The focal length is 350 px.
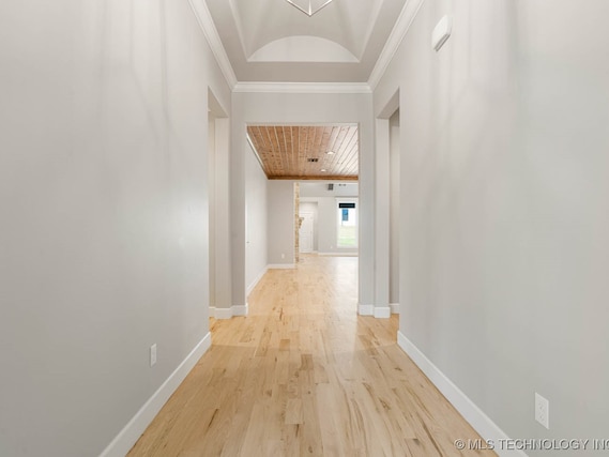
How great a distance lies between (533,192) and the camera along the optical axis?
53.4 inches

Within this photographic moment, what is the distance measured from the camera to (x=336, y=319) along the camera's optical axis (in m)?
4.04

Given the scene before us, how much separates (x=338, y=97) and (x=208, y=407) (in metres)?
3.57

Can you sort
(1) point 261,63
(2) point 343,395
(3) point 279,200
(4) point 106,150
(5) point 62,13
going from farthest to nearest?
1. (3) point 279,200
2. (1) point 261,63
3. (2) point 343,395
4. (4) point 106,150
5. (5) point 62,13

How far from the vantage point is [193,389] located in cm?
227

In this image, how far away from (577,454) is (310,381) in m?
1.52

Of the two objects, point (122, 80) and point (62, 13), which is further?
point (122, 80)

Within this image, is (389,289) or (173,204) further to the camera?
(389,289)

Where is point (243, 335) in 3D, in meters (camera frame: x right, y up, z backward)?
(-0.60, -1.06, -3.42)

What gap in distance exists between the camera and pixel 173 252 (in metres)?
2.22

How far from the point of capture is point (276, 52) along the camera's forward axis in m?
3.61

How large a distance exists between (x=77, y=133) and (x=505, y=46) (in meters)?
1.79

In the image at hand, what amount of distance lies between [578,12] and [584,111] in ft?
1.11

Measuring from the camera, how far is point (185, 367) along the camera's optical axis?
245cm

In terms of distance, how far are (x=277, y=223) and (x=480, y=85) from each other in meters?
8.53

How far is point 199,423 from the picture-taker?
1863 millimetres

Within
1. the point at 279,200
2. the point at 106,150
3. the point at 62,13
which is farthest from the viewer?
the point at 279,200

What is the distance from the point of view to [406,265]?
2.93m

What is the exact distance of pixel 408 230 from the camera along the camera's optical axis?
113 inches

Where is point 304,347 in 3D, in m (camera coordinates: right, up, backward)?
(0.00, -1.05, -3.07)

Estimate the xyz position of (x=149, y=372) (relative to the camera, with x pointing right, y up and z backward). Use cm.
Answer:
(-83, -78, -187)

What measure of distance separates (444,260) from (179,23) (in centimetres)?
233

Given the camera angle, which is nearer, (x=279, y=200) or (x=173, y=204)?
(x=173, y=204)
